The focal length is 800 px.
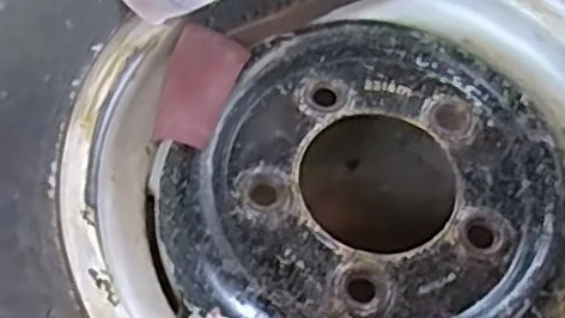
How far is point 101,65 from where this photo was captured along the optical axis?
58.6 cm

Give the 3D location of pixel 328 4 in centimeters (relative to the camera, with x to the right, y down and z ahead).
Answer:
(3.7, -12.4, 63.8)

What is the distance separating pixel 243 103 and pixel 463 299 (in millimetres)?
212

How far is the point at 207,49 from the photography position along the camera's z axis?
604 millimetres

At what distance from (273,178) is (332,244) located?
0.065m

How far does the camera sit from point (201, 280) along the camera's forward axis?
53.4 cm

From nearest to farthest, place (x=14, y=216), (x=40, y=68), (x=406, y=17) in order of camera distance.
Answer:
(x=14, y=216), (x=40, y=68), (x=406, y=17)

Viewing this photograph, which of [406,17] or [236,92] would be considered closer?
[236,92]

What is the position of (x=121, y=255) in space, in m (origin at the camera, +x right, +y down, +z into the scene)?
(-0.113, 0.068, 0.560)

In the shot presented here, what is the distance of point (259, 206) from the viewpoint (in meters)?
0.568

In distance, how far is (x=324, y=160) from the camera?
75.5 cm

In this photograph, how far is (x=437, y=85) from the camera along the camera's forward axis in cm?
63.1

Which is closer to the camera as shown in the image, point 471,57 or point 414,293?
point 414,293

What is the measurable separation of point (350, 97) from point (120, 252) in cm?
21.0

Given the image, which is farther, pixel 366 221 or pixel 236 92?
pixel 366 221

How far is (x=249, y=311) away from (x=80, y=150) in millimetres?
164

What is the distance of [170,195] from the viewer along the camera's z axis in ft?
1.850

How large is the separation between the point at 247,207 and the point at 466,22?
26.0cm

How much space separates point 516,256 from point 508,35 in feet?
0.657

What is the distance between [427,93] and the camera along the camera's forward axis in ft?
2.059

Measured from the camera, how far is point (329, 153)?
2.498 feet

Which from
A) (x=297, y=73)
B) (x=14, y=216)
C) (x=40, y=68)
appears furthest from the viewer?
(x=297, y=73)

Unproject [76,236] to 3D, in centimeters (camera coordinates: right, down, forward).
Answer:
(-13.6, 5.1, 52.4)
